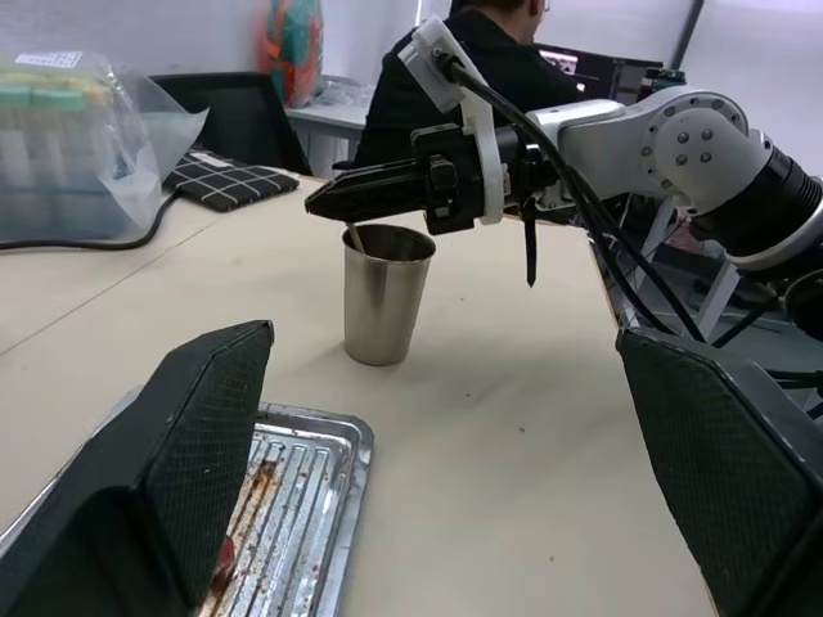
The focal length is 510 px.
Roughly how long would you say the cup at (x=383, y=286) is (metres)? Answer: 0.096
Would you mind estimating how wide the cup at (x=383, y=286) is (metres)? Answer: 0.050
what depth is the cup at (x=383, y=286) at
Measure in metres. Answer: 0.317
